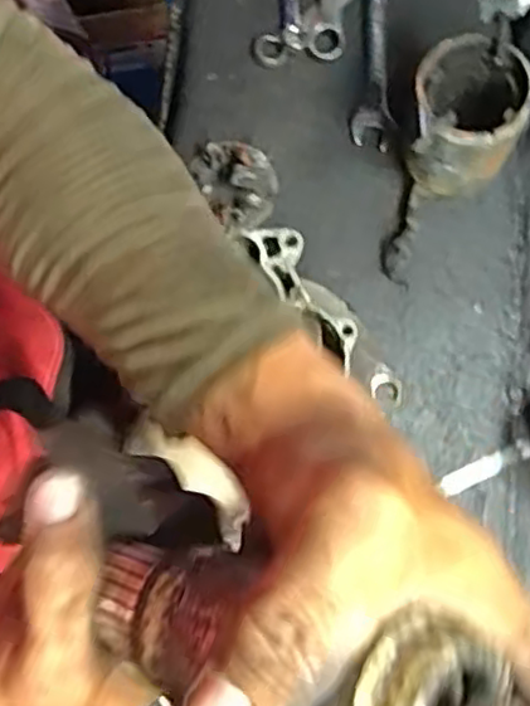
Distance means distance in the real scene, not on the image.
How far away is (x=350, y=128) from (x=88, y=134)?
37.5cm

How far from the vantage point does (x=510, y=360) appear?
2.042 feet

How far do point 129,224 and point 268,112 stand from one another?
1.251 ft

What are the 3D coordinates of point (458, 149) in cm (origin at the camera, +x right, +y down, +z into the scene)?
(13.0, -13.7, 54.0)

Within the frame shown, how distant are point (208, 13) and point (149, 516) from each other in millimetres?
523

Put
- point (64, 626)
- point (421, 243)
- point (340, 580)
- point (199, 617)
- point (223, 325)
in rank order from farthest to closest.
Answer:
point (421, 243) > point (223, 325) > point (64, 626) > point (199, 617) > point (340, 580)

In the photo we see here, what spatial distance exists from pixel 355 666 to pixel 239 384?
113mm

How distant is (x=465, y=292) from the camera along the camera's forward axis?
624 mm

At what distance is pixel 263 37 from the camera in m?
0.650

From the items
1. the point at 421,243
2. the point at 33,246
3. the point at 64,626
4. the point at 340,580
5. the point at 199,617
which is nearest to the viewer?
the point at 340,580

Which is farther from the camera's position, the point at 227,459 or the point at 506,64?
the point at 506,64

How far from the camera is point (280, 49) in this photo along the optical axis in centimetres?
64.8

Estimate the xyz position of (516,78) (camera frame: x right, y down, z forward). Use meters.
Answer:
(0.169, -0.185, 0.542)

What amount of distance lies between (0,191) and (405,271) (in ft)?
1.262

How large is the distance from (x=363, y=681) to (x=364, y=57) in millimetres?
580

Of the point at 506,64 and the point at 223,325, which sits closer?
the point at 223,325

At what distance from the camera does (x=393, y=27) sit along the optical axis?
2.259 ft

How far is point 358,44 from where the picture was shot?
65.5cm

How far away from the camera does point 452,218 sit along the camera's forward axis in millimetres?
633

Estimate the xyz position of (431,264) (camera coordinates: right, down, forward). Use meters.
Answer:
(0.128, -0.068, 0.624)

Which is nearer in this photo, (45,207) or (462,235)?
(45,207)

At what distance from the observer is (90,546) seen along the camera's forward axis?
0.243 m

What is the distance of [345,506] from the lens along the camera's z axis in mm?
185
